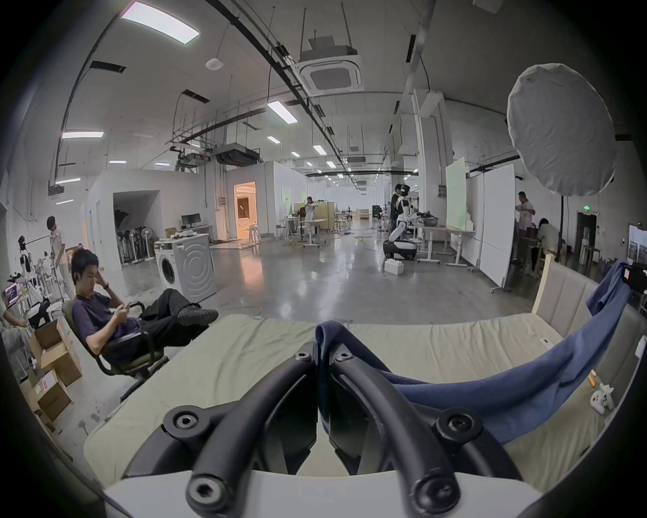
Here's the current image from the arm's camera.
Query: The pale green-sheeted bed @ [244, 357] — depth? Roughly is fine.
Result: I'd estimate 70 centimeters.
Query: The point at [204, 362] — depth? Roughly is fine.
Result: I'd estimate 63 centimeters.
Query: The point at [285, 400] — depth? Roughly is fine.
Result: I'd estimate 6 centimeters.
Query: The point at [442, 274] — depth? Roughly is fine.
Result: I'd estimate 287 centimeters.
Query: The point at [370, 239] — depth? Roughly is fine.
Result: I'd estimate 591 centimeters.
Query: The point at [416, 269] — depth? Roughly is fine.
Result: I'd estimate 318 centimeters.
